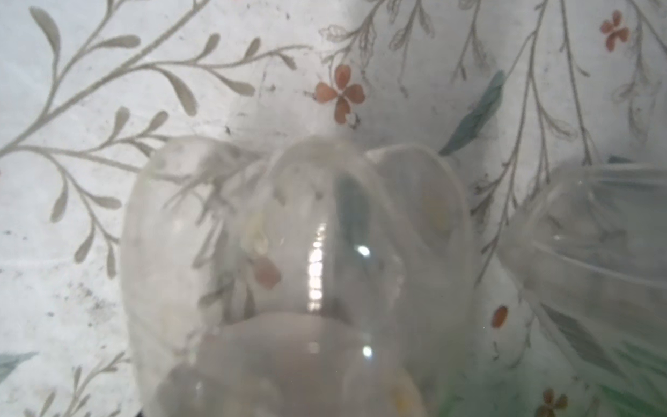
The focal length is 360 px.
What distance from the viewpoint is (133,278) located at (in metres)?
0.094

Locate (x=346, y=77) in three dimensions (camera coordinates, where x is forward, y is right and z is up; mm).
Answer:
(107, 3, 37)

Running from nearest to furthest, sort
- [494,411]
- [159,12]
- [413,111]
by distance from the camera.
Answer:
[159,12], [413,111], [494,411]

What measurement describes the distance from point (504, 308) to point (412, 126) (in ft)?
0.224

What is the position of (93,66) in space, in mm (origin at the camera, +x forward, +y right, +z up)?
(84, -62, 34)

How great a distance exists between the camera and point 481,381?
5.36 inches

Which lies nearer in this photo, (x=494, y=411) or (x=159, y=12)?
(x=159, y=12)

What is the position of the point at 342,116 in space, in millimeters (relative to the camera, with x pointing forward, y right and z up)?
(108, 2, 26)

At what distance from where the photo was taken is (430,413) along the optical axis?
12.6cm

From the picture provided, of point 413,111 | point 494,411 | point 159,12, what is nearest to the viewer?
point 159,12

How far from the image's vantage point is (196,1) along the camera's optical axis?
90 mm

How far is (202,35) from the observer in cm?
9.2

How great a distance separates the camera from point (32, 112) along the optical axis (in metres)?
0.081

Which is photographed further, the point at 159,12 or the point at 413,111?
the point at 413,111

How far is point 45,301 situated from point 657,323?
0.143m

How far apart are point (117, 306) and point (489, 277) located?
117 millimetres

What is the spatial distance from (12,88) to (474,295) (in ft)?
0.483

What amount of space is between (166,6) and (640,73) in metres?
0.163

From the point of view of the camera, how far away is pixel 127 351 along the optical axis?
0.317ft

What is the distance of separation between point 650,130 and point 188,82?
16.4 cm

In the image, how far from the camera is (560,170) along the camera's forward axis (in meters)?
0.136

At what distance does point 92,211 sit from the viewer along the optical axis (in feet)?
0.292

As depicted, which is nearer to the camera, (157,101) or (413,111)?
(157,101)
